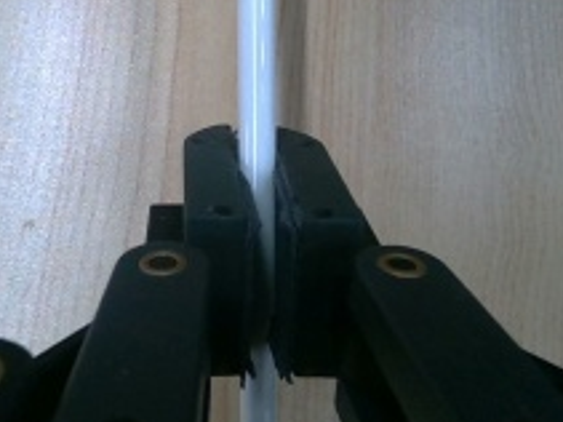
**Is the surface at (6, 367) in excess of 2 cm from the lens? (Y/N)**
Y.

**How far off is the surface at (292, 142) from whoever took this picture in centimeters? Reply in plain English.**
It's roughly 10.3 cm from the lens.

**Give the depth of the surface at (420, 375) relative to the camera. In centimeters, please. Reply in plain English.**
Looks like 6.1 cm.

